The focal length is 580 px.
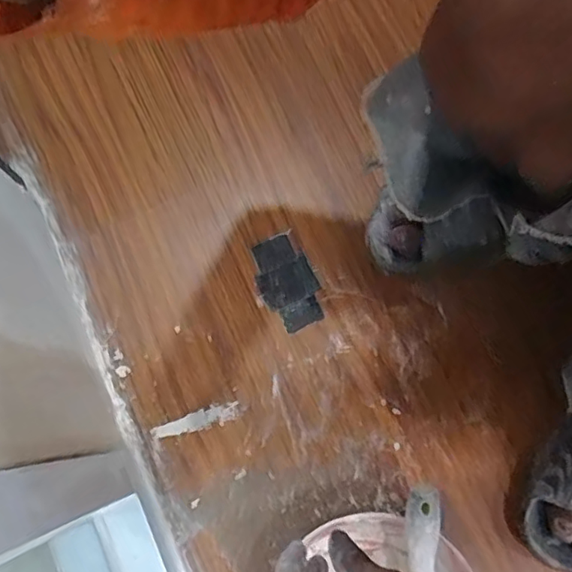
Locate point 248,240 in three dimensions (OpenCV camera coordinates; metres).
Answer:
(-0.044, -0.054, 0.684)

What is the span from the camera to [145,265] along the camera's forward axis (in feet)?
2.29

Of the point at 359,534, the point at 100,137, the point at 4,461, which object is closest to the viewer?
the point at 4,461

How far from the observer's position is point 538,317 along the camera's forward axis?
654 mm

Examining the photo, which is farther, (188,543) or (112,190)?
(112,190)

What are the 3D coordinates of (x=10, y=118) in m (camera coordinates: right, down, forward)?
(-0.331, -0.200, 0.690)

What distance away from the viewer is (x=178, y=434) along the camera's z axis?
0.63 meters

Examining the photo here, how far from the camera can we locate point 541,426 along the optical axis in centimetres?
62.6

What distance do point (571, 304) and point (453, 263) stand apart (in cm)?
13.8

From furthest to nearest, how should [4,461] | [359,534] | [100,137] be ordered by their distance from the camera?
[100,137] > [359,534] > [4,461]

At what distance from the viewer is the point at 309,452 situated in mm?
630

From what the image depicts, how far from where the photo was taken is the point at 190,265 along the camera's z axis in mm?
710

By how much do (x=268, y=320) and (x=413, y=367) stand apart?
175 mm

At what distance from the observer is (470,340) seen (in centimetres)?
65.9

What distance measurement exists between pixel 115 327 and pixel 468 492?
43.0cm

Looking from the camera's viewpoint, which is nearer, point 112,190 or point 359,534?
point 359,534

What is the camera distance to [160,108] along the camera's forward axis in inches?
26.33

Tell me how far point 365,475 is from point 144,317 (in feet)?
1.00

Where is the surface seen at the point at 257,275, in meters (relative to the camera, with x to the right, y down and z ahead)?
(-0.034, -0.012, 0.676)

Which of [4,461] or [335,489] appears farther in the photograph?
[335,489]

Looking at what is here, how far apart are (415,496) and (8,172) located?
0.54m

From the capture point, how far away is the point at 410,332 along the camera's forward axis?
669mm

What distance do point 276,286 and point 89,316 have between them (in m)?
0.22
